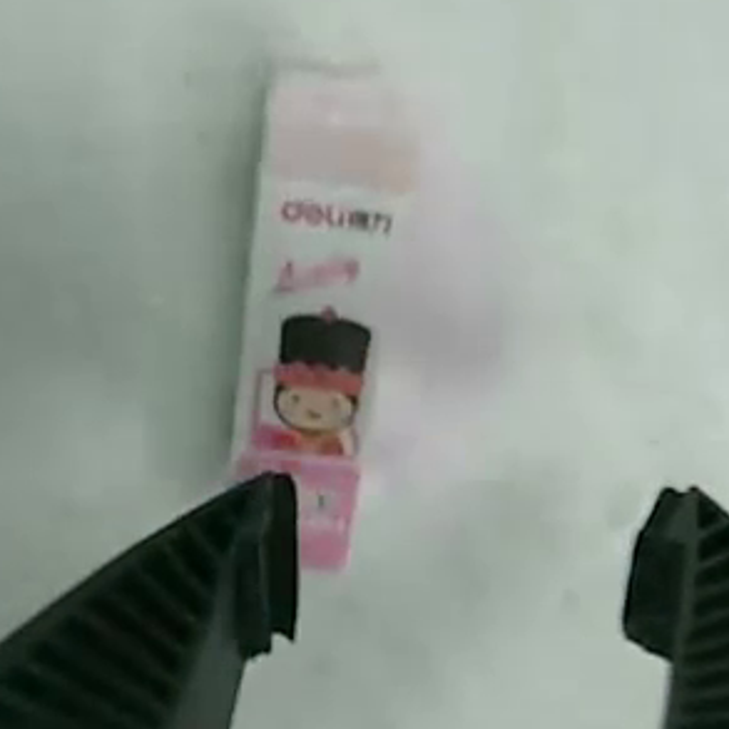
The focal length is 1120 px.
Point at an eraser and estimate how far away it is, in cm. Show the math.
Position in the image: (324, 299)
Edge pixels: (243, 309), (387, 327)
Span in the image = √((387 - 243)² + (327 - 309)²) = 145 px
Actual span ≈ 1.9 cm
Distance from the camera = focal length × actual span / span in the image = 1120 × 1.9 / 145 = 14.7 cm
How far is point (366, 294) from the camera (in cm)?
14.3
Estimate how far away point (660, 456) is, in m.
0.164
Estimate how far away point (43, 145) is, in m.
0.146
